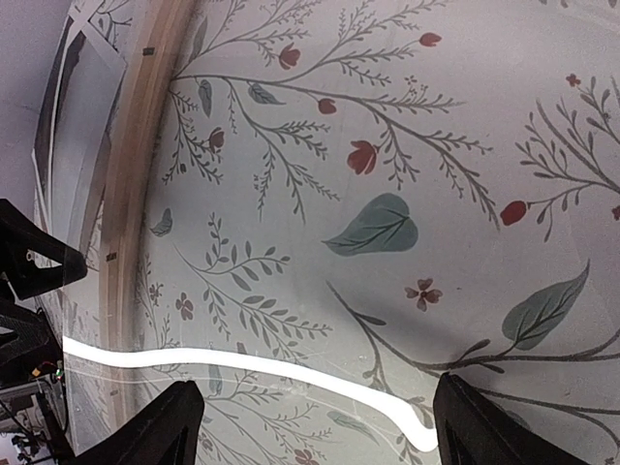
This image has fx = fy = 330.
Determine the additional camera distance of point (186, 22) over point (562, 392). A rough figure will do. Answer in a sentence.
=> The gap is 8 centimeters.
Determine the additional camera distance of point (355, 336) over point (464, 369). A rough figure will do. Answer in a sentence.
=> The gap is 2 centimeters.
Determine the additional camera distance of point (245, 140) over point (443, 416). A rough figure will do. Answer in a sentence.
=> The gap is 5 centimeters.
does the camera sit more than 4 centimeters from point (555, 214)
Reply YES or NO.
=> YES
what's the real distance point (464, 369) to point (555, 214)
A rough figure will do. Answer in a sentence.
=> It comes to 6 centimeters.
